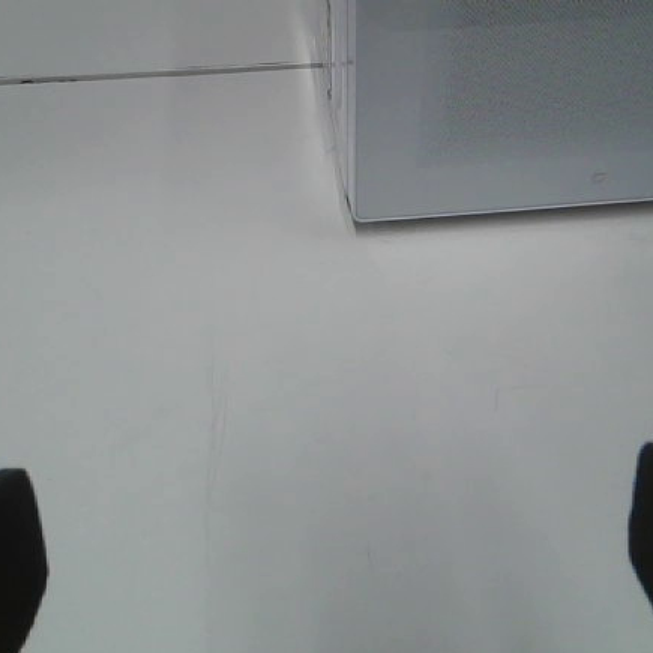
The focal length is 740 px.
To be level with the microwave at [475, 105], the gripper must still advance 39 cm.
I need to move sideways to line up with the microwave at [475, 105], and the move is 9 cm right.
